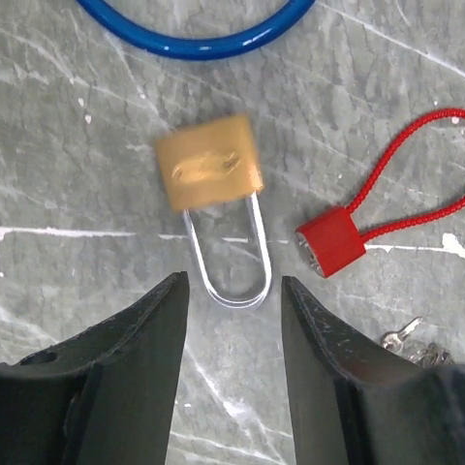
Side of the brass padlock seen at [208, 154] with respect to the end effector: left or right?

left

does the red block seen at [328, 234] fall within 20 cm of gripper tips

yes

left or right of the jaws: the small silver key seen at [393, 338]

right

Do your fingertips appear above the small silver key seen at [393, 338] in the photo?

yes

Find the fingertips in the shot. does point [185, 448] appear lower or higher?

lower

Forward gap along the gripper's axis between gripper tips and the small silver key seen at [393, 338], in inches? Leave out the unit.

1.6

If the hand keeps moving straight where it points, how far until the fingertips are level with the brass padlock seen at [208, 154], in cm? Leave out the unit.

10.2

